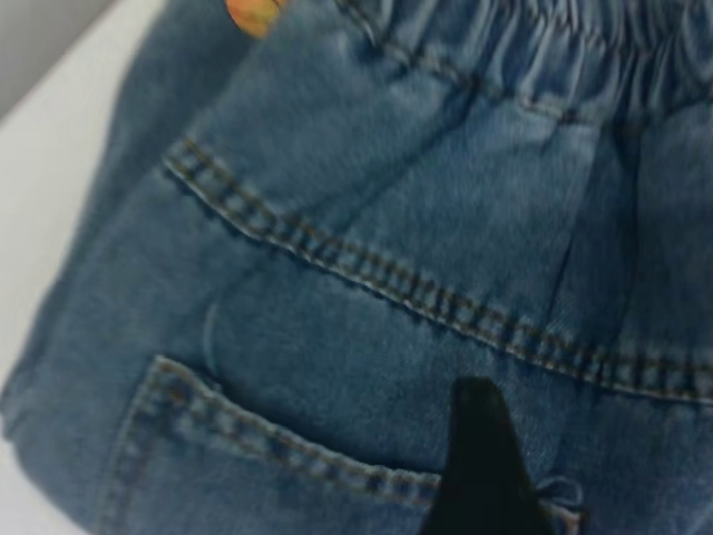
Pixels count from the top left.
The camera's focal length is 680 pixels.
1. What's the camera depth reading for the spot at pixel 116,144? (in inches) Round it. Tell me briefly.
I'd estimate 10 in.
2. More than 21 in between the camera and the spot at pixel 58,60?
no
3. Please identify which of the spot at pixel 490,469 and the spot at pixel 143,70 is nearest the camera. Tell me briefly.
The closer one is the spot at pixel 490,469.
4. Work out how far the spot at pixel 6,216 is from the camera's viewpoint. (in inches) Round it. Tell me briefly.
The spot at pixel 6,216 sits about 10 in away.
